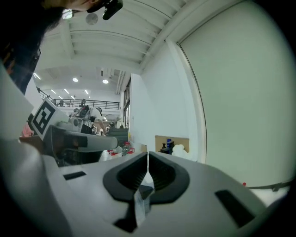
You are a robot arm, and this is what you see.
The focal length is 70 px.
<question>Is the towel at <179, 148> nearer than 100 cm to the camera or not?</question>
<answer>Yes.</answer>
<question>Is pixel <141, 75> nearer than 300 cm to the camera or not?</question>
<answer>Yes.</answer>
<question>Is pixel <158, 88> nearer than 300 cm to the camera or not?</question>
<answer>Yes.</answer>
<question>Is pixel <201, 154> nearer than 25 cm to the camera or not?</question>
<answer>No.</answer>
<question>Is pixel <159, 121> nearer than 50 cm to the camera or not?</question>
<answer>No.</answer>
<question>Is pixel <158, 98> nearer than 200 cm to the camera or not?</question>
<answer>Yes.</answer>
